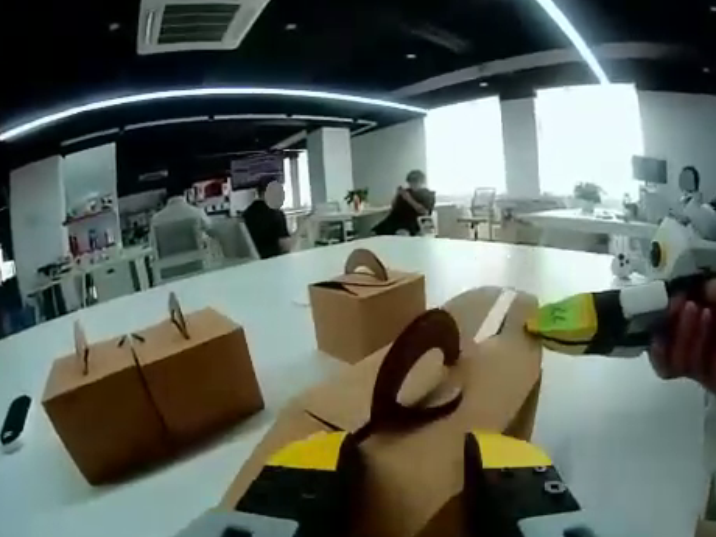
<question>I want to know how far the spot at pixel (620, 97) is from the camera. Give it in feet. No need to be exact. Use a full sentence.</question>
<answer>Seen from the camera, the spot at pixel (620, 97) lies at a depth of 9 feet.</answer>
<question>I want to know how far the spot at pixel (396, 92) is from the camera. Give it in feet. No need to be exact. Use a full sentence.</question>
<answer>Seen from the camera, the spot at pixel (396, 92) lies at a depth of 15 feet.</answer>
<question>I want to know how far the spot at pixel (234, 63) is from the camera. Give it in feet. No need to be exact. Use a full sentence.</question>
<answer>Seen from the camera, the spot at pixel (234, 63) lies at a depth of 9 feet.</answer>
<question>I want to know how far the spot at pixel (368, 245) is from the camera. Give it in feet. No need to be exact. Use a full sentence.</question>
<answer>Seen from the camera, the spot at pixel (368, 245) lies at a depth of 4 feet.</answer>
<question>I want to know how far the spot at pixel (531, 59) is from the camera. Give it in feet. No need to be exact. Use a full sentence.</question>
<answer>Seen from the camera, the spot at pixel (531, 59) lies at a depth of 10 feet.</answer>
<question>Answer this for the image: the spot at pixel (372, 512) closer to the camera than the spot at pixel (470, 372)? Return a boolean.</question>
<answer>true</answer>
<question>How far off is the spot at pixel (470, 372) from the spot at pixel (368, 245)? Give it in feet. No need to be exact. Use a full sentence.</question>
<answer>The distance from the spot at pixel (368, 245) to the spot at pixel (470, 372) is 3 feet.</answer>
